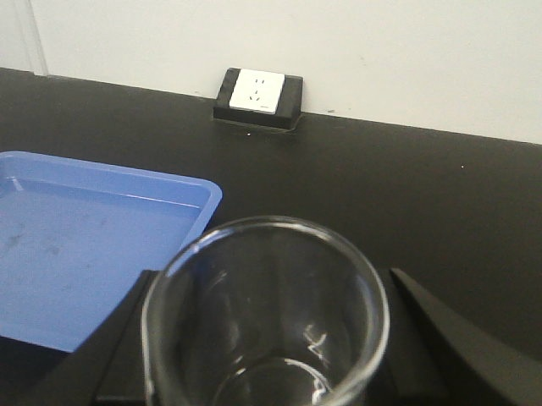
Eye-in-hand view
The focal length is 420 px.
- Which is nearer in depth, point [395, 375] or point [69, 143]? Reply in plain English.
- It's point [395, 375].
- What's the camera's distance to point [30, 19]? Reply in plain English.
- Somewhere near 34.1in.
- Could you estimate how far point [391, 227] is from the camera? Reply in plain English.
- The depth is 20.4in.
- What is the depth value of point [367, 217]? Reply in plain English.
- It's 21.0in away.
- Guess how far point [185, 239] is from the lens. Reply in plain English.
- 17.6in.
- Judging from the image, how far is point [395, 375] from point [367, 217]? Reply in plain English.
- approx 18.4in
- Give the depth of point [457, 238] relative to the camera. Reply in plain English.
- 19.8in from the camera.
